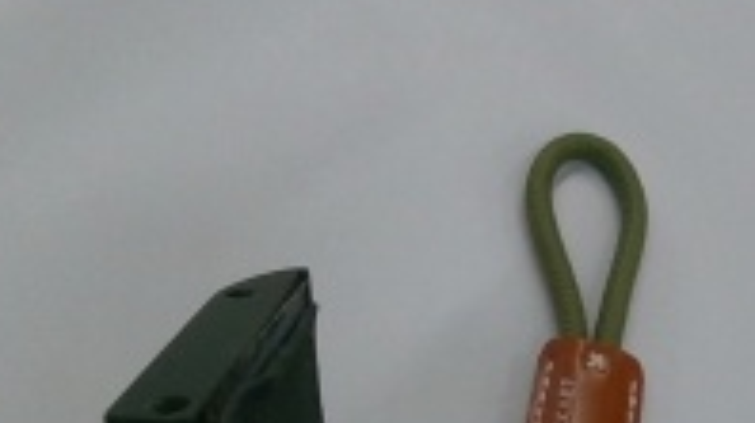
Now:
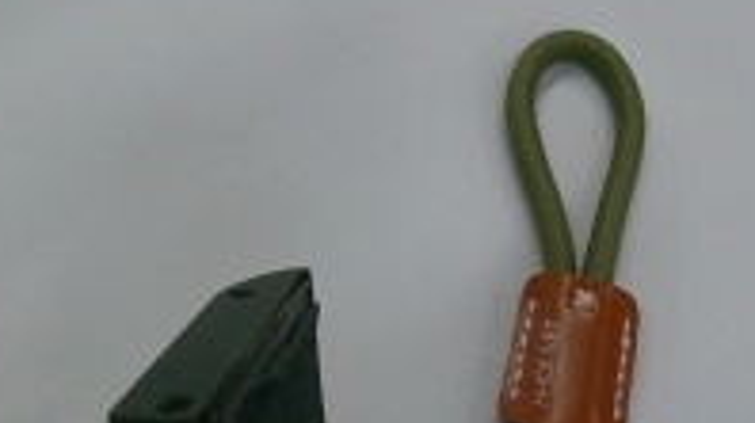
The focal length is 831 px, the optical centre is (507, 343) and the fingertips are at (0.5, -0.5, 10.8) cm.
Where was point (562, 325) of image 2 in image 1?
[577, 383]
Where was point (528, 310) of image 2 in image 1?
[545, 370]
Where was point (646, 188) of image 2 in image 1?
[649, 268]
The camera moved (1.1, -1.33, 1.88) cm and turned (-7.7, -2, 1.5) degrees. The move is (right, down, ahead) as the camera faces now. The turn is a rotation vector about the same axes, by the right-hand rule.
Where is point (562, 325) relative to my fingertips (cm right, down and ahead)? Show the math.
Match in image 1: (577, 383)
Lens distortion: small
Corrected for the turn = (577, 383) rotated by (7.7, 2, -1.5) degrees = (606, 269)
Shift in y = 269 - 325 = -56 px
Pixels from centre = 269 - 343 = -74 px
Depth = (focal length * move down - pixels from centre * move ahead) / shift = (831 * (-1.33) - (-74) * 1.88) / (-56) = (-1105.23 - (-139.12)) / (-56) = -966.11 / (-56) = 17.3 cm
Right of the camera = (x - centre x) * depth / focal length = (562 - 507) * 17.3 / 831 = 1.1 cm
Down from the camera = (y - centre y) * depth / focal length = (325 - 343) * 17.3 / 831 = -0.4 cm
Offset = (right, down, depth) - fingertips = (1.1, -0.4, 17.3) - (0.5, -0.5, 10.8) = (0.6, 0.1, 6.5) cm
Between the fingers? no
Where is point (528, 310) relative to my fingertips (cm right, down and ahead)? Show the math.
Match in image 1: (545, 370)
Lens distortion: small
Corrected for the turn = (545, 370) rotated by (7.7, 2, -1.5) degrees = (574, 257)
Shift in y = 257 - 310 = -53 px
Pixels from centre = 257 - 343 = -86 px
Depth = (focal length * move down - pixels from centre * move ahead) / shift = (831 * (-1.33) - (-86) * 1.88) / (-53) = (-1105.23 - (-161.68)) / (-53) = -943.55 / (-53) = 17.8 cm
Right of the camera = (x - centre x) * depth / focal length = (528 - 507) * 17.8 / 831 = 0.4 cm
Down from the camera = (y - centre y) * depth / focal length = (310 - 343) * 17.8 / 831 = -0.7 cm
Offset = (right, down, depth) - fingertips = (0.4, -0.7, 17.8) - (0.5, -0.5, 10.8) = (-0.1, -0.2, 7.0) cm
Between the fingers? no
